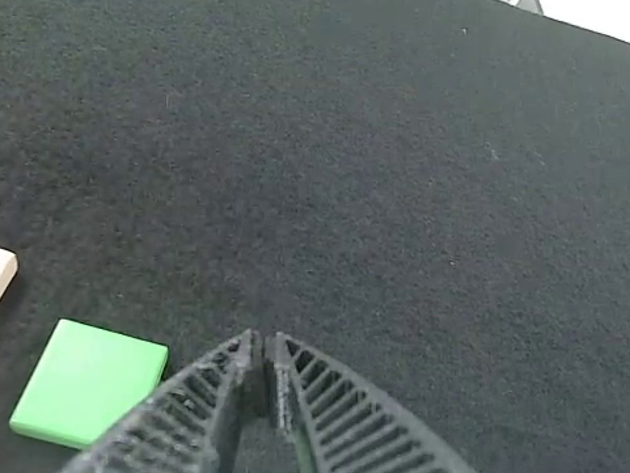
(1) Which has the larger distance to the camera, pixel (x=146, y=328) or pixel (x=339, y=66)?
Solution: pixel (x=339, y=66)
(2) Work out how far pixel (x=485, y=430) is from the camera's viewpoint. Answer in millimeters.
Solution: 208 mm
(3) Which one is deeper in the image, pixel (x=291, y=75) or pixel (x=166, y=240)?
Solution: pixel (x=291, y=75)
(4) How far away from the viewer does pixel (x=512, y=463) sit? Answer in millimeters.
Solution: 204 mm
